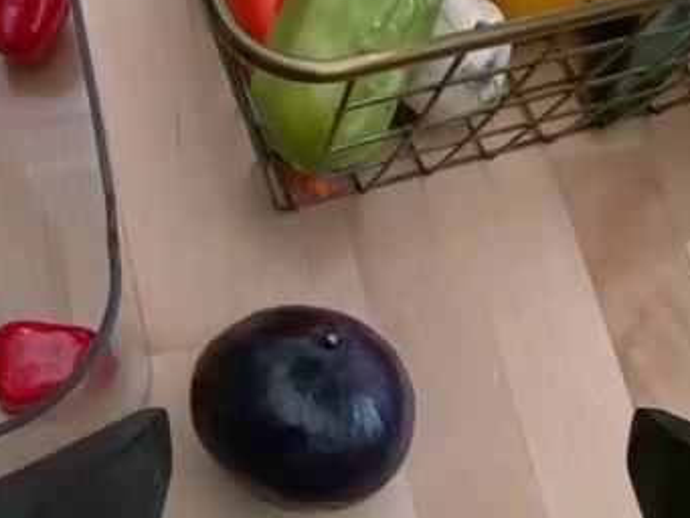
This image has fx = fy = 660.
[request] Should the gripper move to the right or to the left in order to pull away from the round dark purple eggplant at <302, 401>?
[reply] right
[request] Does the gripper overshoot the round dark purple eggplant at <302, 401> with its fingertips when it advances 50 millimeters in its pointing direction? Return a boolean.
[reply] false
